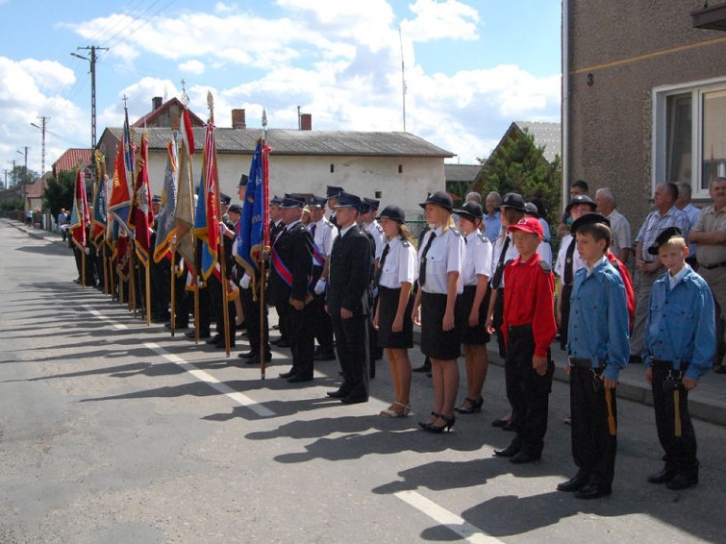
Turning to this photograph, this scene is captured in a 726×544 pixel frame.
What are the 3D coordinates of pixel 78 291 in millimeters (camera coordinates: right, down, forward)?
(-7099, 492, 19929)

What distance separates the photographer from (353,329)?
8132 mm

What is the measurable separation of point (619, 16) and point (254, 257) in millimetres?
6288

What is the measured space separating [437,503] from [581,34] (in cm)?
908

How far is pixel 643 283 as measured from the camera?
31.5ft

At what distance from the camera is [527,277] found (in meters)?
6.17

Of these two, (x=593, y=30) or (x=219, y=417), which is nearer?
(x=219, y=417)

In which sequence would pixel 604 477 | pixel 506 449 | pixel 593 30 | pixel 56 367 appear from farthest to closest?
pixel 593 30 → pixel 56 367 → pixel 506 449 → pixel 604 477

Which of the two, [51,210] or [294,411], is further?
[51,210]

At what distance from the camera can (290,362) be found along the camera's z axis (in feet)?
34.2

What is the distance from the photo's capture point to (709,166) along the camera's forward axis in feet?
34.4

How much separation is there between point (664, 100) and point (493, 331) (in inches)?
154

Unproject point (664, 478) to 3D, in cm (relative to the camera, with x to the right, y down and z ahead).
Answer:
(213, 145, 567)

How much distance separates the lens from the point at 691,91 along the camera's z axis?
10597 millimetres

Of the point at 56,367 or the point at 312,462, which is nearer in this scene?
the point at 312,462

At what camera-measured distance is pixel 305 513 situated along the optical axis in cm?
502

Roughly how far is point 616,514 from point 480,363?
8.69 ft

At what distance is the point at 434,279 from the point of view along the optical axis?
23.1 ft

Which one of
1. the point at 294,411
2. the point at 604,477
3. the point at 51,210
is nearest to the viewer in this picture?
the point at 604,477

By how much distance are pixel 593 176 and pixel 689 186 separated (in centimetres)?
227

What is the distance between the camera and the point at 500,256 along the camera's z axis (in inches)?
326

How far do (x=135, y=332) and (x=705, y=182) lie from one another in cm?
888

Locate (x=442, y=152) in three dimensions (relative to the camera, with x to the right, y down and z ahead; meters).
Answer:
(4.97, -7.46, 49.95)
